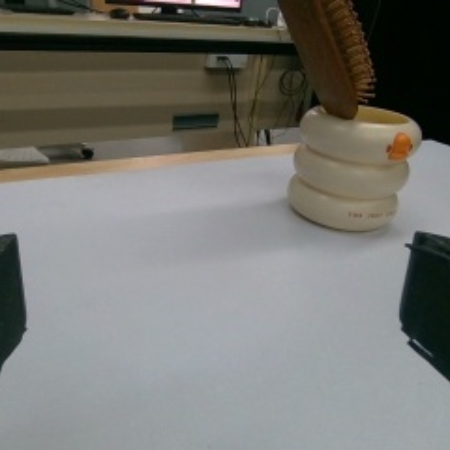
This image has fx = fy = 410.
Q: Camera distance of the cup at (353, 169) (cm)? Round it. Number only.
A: 35
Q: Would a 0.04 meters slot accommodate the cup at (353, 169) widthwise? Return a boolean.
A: false
